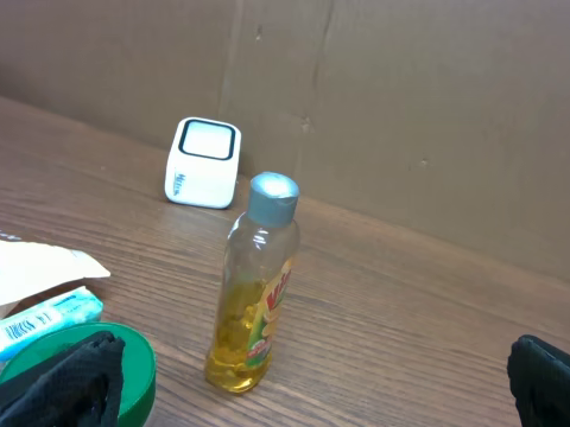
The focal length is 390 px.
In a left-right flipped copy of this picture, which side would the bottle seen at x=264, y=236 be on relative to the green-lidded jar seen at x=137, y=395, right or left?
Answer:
left
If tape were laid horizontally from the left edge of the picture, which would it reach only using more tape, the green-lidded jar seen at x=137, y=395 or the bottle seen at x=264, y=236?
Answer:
the bottle
